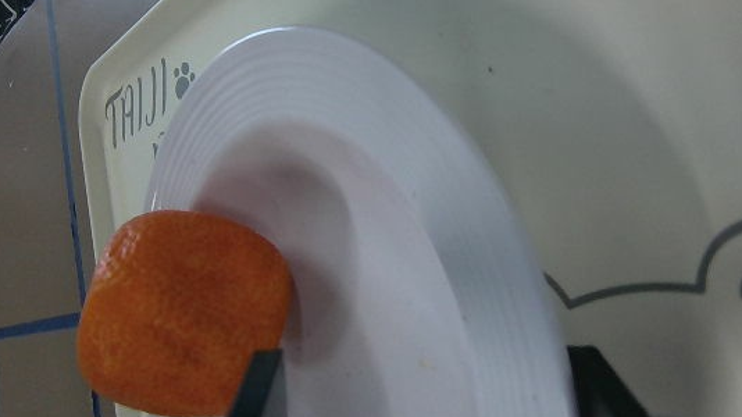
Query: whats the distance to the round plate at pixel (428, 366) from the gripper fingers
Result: 39 mm away.
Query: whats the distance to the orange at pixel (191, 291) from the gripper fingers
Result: 80 mm away.
